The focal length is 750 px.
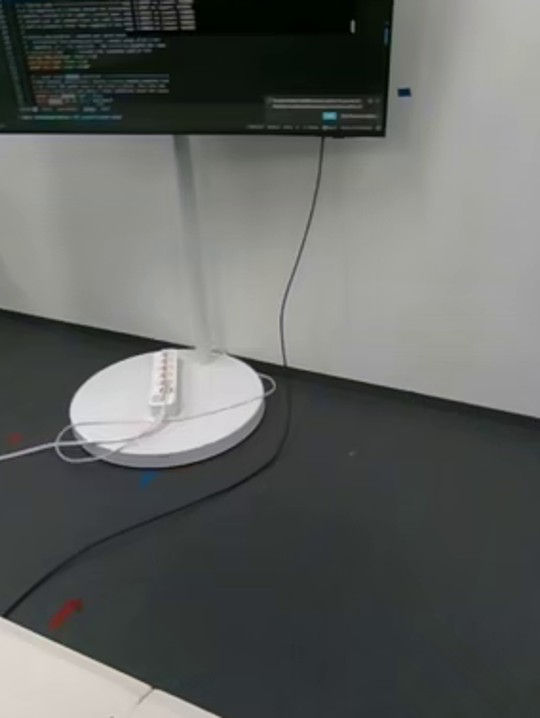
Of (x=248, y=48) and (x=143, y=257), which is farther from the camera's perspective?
(x=143, y=257)

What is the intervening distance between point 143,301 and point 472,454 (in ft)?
3.61

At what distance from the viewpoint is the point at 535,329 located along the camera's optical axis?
1.85 m

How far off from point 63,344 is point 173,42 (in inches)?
45.97

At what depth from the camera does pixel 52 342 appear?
2474 millimetres

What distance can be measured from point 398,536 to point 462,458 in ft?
1.10

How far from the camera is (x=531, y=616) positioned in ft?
4.68

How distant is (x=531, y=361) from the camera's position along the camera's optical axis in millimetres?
1896

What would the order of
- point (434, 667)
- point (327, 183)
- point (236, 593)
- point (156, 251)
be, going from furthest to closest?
point (156, 251), point (327, 183), point (236, 593), point (434, 667)

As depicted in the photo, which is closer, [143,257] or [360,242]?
[360,242]

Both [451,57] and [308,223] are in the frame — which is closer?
[451,57]

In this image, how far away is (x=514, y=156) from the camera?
1.67m

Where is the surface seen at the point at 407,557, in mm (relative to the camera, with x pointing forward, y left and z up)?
(1577, -289, -418)

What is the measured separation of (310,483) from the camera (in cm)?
180.3

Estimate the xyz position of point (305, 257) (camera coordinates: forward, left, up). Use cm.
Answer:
(202.0, -9.2, 27.2)

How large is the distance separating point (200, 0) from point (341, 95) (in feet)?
1.16

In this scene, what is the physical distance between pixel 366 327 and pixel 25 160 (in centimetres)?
115.5

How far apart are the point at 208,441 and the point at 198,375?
32.5 cm

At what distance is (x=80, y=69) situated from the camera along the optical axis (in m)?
1.65

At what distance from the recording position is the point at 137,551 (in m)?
1.62

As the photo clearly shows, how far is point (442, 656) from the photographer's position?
135.7 centimetres

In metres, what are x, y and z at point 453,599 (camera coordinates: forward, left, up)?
(1.475, -0.360, -0.474)

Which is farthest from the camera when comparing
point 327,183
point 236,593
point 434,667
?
point 327,183
